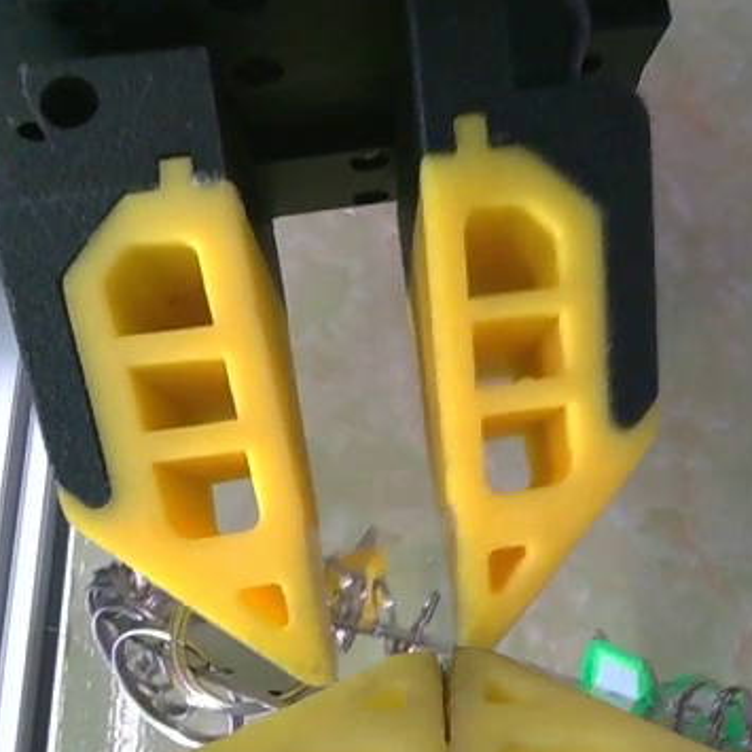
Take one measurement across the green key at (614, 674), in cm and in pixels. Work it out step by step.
True size ≈ 3.0 cm
Opposite edges: (584, 659), (656, 695)
Apparent size = √((656 − 584)² + (695 − 659)²) = 80 px
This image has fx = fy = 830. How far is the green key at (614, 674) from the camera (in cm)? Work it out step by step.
Distance = focal length × true size ÷ apparent size = 830 × 3.0 ÷ 80 = 31.1 cm
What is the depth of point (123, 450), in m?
0.092
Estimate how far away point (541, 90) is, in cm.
9.0
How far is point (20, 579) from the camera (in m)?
0.335
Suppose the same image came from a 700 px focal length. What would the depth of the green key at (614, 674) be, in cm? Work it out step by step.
Distance = focal length × true size ÷ apparent size = 700 × 3.0 ÷ 80 = 26.2 cm
